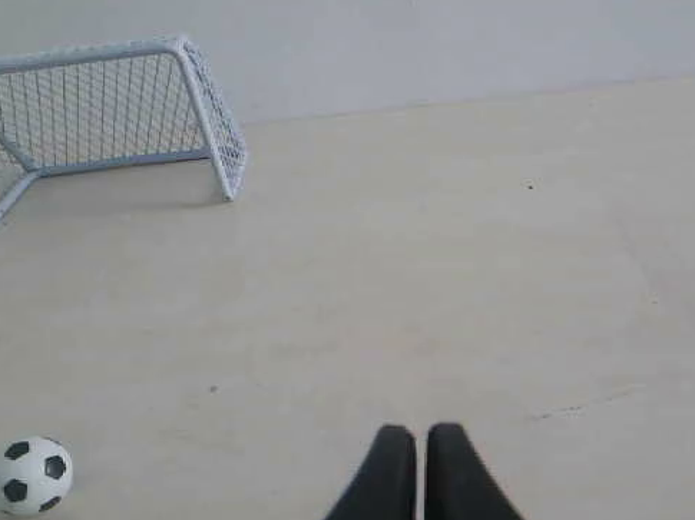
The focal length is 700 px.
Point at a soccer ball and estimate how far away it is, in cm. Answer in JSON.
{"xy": [27, 476], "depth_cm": 31.3}
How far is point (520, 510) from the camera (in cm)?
30.1
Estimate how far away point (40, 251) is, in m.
0.53
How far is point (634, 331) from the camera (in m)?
0.38
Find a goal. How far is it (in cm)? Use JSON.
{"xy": [101, 115], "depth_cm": 63.9}
